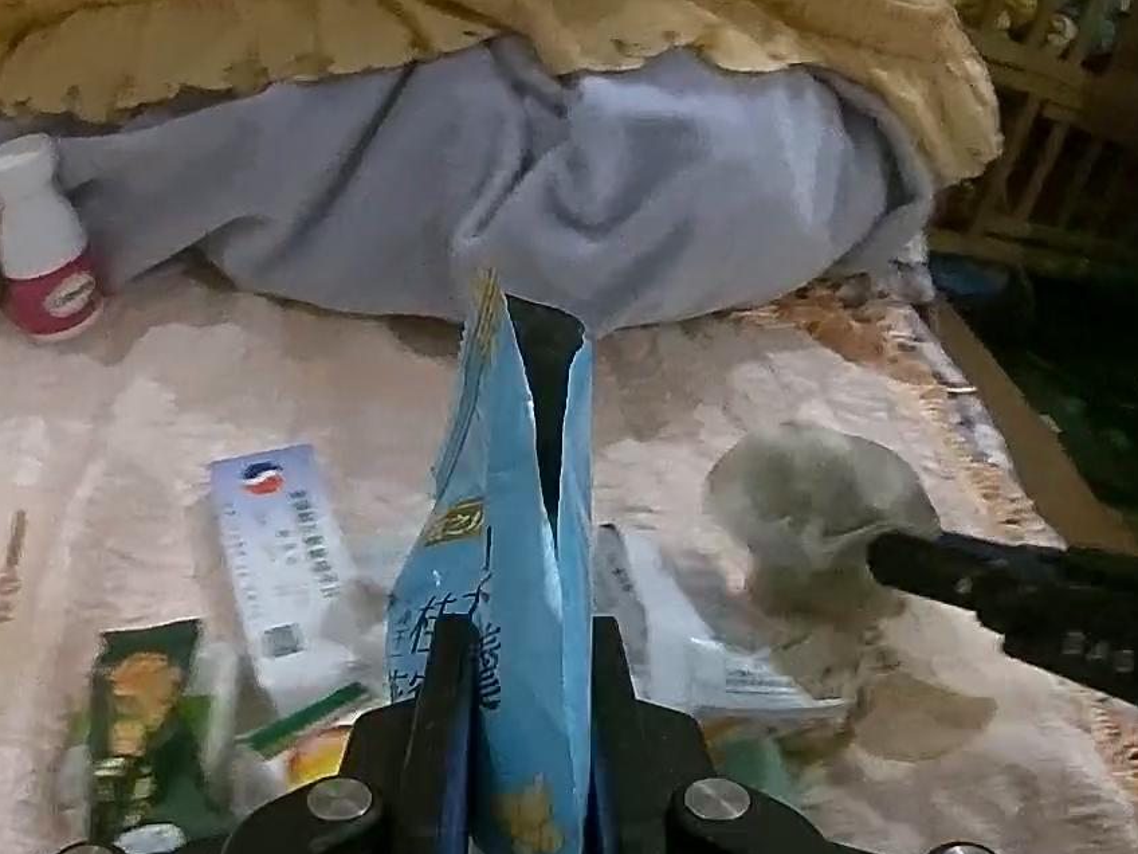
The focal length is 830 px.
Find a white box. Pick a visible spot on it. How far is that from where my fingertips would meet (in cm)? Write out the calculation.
Where the fingertips would meet: pixel (520, 662), depth ~ 13.1 cm
White box: pixel (279, 564), depth ~ 30.5 cm
Ahead = object depth - fingertip depth = 30.5 - 13.1 = 17.4 cm
Right of the fingertips ~ -9.2 cm
Down from the fingertips ~ 1.0 cm
Straight-line distance = sqrt(ahead**2 + right**2 + down**2) = sqrt(17.4**2 + (-9.2)**2 + 1.0**2) = 19.7 cm
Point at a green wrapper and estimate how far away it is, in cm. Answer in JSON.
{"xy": [145, 725], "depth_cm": 22.7}
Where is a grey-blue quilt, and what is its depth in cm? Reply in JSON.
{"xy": [668, 202], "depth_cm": 33.3}
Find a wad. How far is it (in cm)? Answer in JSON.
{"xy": [803, 510], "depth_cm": 25.5}
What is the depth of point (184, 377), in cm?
37.4
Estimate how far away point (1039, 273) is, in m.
1.152
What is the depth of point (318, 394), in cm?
38.5
